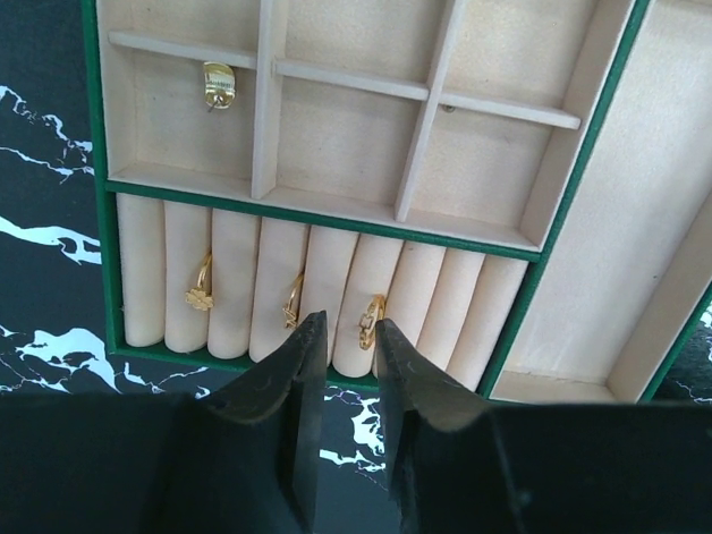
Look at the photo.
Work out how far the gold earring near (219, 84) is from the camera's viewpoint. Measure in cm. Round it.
14 centimetres
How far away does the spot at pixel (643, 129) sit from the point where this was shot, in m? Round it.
0.15 metres
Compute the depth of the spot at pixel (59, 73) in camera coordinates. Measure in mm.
146 millimetres
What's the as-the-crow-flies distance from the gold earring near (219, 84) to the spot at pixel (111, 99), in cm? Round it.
3 centimetres
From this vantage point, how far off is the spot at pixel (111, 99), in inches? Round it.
5 inches
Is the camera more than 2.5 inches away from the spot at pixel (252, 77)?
Yes
